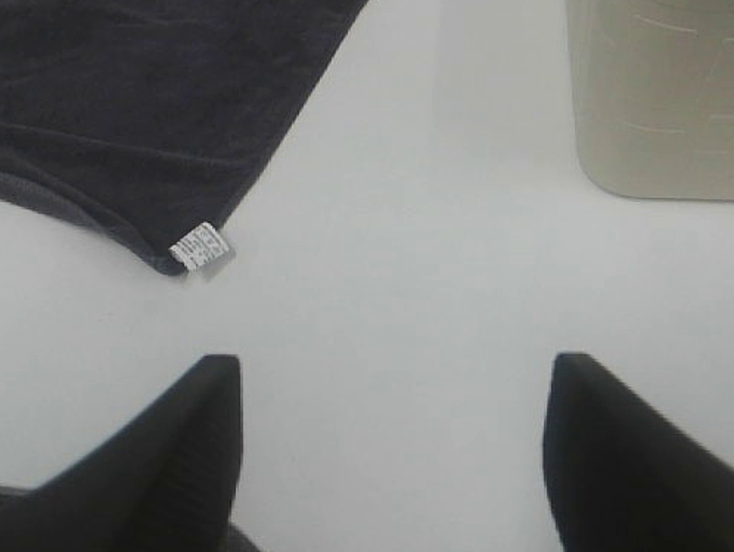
forward end effector travel left to the beige bin at (718,3) (cm):
20
the beige bin at (718,3) lateral offset from the fingertips (cm):
13 right
Image-frame vertical shift to point the jaws at the beige bin at (718,3):
up
